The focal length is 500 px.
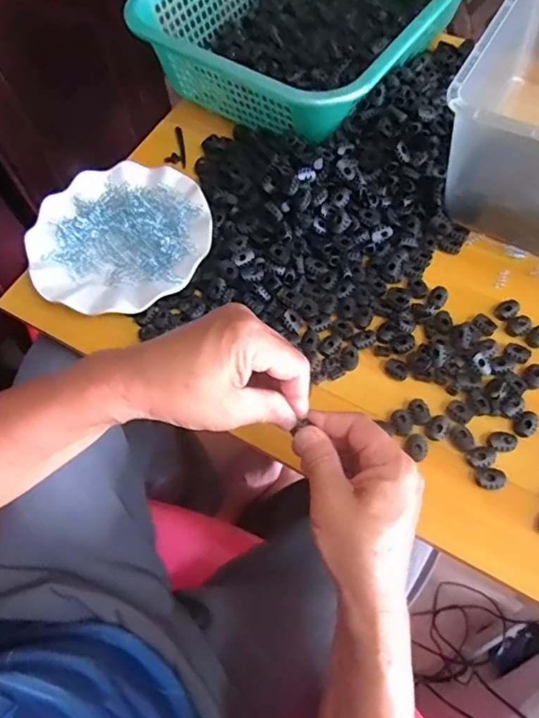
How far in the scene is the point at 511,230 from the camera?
0.497 meters

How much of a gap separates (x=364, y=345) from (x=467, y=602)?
53.6cm

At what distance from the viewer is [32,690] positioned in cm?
31.9

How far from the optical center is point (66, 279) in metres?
0.496

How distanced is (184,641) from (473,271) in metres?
0.432

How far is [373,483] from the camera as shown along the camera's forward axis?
315mm

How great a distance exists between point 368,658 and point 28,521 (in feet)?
1.153

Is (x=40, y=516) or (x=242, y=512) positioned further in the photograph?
(x=242, y=512)

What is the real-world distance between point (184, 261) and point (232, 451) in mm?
473

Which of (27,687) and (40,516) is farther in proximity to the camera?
(40,516)

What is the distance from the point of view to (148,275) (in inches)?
19.55

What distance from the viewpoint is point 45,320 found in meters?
0.500

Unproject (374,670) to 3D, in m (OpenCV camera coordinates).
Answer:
(0.059, 0.176, 0.282)

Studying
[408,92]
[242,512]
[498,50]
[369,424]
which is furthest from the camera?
[242,512]

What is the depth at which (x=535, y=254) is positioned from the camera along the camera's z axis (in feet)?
1.623

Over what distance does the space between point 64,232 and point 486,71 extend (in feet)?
1.708

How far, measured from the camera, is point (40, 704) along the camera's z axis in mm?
313

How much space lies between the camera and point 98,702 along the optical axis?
1.097 ft

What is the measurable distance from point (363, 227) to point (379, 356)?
13.3 centimetres

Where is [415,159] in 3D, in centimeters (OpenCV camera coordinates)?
(14.7, -20.0, 50.1)

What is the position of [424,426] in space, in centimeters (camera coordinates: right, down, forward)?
(13.2, 5.8, 42.7)

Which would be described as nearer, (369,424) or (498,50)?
(369,424)

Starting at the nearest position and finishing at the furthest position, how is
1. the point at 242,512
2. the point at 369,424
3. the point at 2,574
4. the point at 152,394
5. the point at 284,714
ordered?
the point at 152,394
the point at 369,424
the point at 284,714
the point at 2,574
the point at 242,512
